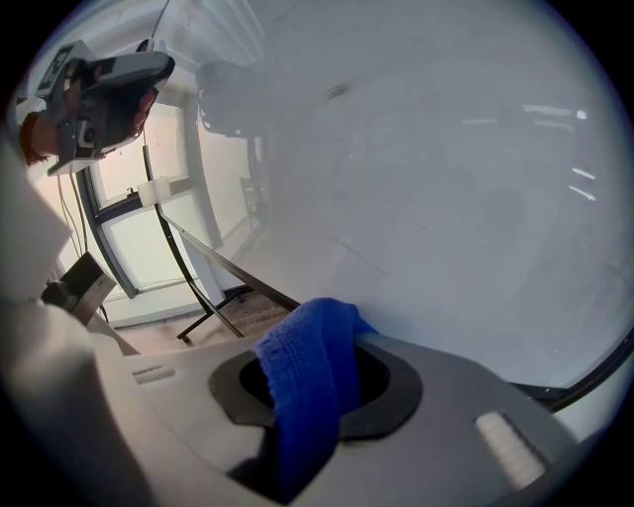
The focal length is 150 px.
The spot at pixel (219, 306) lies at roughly 37.2 in from the camera.
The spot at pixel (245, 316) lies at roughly 39.4 in from the camera.
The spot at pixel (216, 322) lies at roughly 37.6 in from the camera.
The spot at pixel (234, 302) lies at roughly 42.9 in from the camera.
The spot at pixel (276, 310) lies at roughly 41.8 in from the camera.
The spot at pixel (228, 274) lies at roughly 41.4 in from the camera.
